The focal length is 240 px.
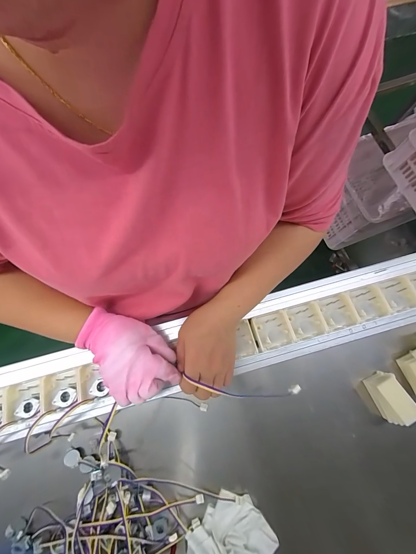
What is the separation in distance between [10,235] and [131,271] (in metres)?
0.10

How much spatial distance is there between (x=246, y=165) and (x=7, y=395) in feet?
1.39

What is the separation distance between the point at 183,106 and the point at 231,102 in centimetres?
3.2

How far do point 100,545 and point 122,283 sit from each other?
0.45m

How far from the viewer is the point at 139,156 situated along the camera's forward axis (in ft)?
0.58

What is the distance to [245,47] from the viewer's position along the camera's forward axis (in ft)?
0.48

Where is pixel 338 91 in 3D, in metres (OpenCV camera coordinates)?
(0.095, -0.135, 0.176)

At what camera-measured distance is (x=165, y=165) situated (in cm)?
18.3

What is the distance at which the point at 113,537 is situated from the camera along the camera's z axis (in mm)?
384

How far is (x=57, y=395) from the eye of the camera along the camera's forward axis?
32.9 cm

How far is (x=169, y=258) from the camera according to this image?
0.781 ft

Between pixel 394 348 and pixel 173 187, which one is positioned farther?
pixel 394 348

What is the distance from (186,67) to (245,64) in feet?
0.12

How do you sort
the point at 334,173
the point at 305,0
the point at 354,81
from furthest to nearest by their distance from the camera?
the point at 334,173, the point at 354,81, the point at 305,0

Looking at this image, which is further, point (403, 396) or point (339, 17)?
point (403, 396)

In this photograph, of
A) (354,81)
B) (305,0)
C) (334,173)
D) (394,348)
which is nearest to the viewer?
(305,0)

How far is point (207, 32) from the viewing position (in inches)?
5.53

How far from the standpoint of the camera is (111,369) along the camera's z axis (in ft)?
0.93

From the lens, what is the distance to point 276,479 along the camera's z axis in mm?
1548

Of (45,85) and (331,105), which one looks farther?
(331,105)

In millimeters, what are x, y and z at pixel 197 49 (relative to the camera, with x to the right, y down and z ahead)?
(-6, -136, 145)

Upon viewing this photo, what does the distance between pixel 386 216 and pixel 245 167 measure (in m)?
1.03

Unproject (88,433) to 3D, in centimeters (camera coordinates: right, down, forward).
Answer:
(-24.2, 31.8, 48.1)
